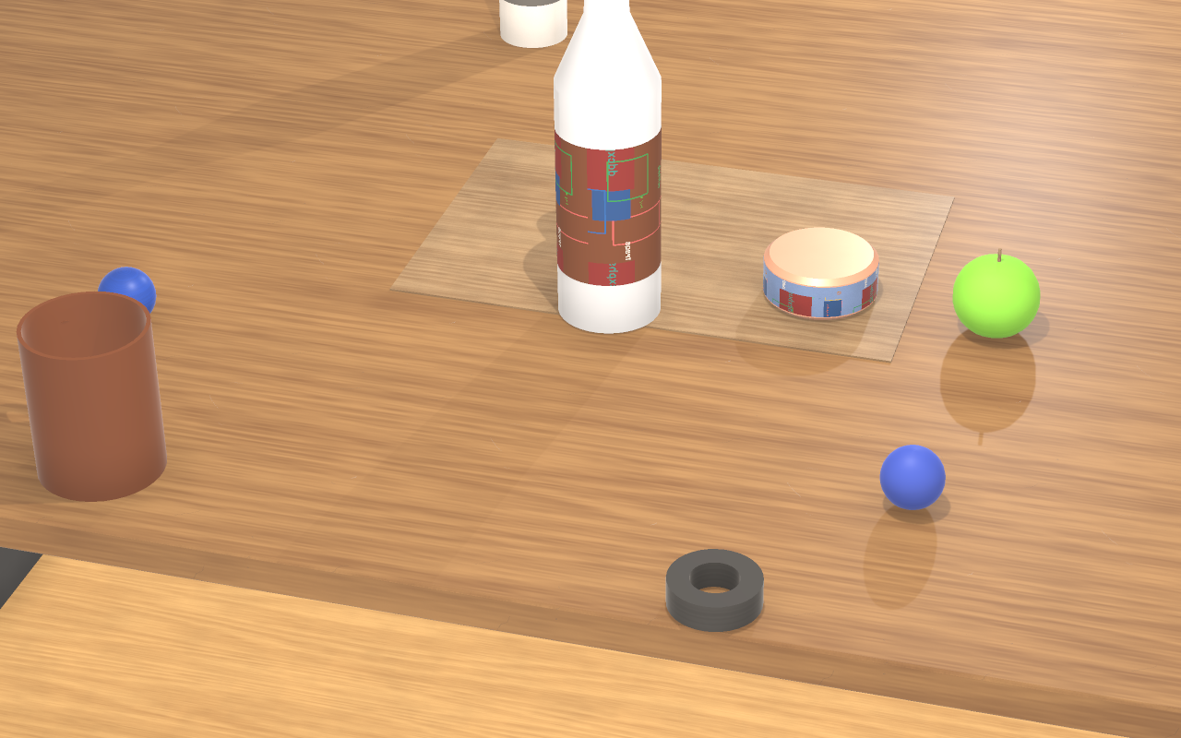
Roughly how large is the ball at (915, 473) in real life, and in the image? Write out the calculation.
True span: about 4.2 cm
Opposite edges: (889, 500), (935, 454)
Apparent span = sqrt((935 - 889)^2 + (500 - 454)^2) = 65 px
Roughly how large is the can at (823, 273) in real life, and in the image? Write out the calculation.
True span: about 8.3 cm
Opposite edges: (763, 273), (877, 273)
Apparent span = 877 - 763 = 114 px
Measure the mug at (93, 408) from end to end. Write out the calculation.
True span: about 14.0 cm
Opposite edges: (79, 293), (105, 500)
Apparent span = sqrt((105 - 79)^2 + (500 - 293)^2) = 209 px
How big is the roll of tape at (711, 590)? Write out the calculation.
True span: about 6.0 cm
Opposite edges: (666, 590), (763, 590)
Apparent span = 763 - 666 = 97 px
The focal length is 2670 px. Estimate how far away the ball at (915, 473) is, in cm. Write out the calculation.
Distance from the camera = focal length * true span / apparent span = 2670 * 4.2 / 65 = 172.5 cm
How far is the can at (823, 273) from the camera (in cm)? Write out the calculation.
Distance from the camera = focal length * true span / apparent span = 2670 * 8.3 / 114 = 194.4 cm
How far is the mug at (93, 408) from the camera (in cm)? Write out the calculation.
Distance from the camera = focal length * true span / apparent span = 2670 * 14.0 / 209 = 178.9 cm
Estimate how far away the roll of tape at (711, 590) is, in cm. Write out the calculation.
Distance from the camera = focal length * true span / apparent span = 2670 * 6.0 / 97 = 165.2 cm
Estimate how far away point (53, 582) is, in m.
3.017
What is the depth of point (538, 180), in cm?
214.3
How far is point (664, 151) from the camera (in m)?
2.186
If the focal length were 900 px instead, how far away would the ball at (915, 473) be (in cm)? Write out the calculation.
Distance from the camera = focal length * true span / apparent span = 900 * 4.2 / 65 = 58.2 cm
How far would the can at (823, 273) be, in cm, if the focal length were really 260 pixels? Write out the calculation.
Distance from the camera = focal length * true span / apparent span = 260 * 8.3 / 114 = 18.9 cm
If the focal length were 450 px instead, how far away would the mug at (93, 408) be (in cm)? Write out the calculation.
Distance from the camera = focal length * true span / apparent span = 450 * 14.0 / 209 = 30.1 cm
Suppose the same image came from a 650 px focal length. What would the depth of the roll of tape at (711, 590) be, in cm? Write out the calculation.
Distance from the camera = focal length * true span / apparent span = 650 * 6.0 / 97 = 40.2 cm
